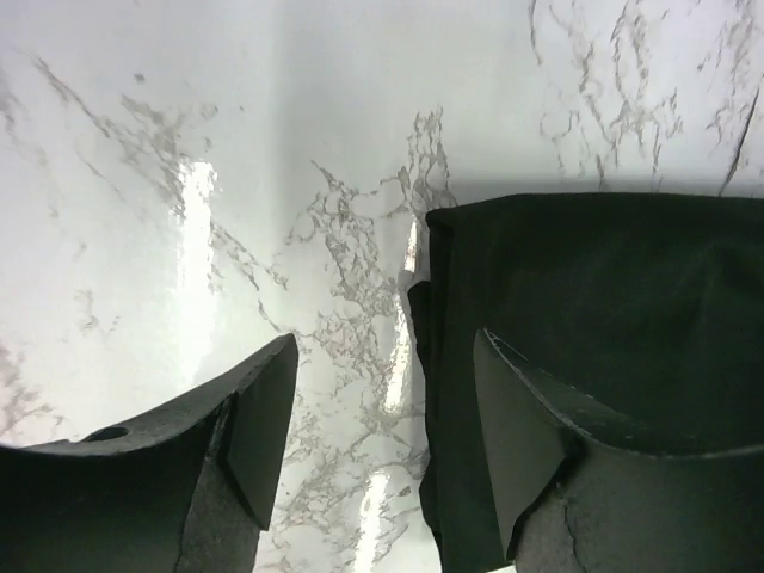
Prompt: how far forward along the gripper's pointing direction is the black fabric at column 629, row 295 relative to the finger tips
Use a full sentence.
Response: The black fabric at column 629, row 295 lies ahead of the gripper tips, along the gripper axis, by 5.8 centimeters.

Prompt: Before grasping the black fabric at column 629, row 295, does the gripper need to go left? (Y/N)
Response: N

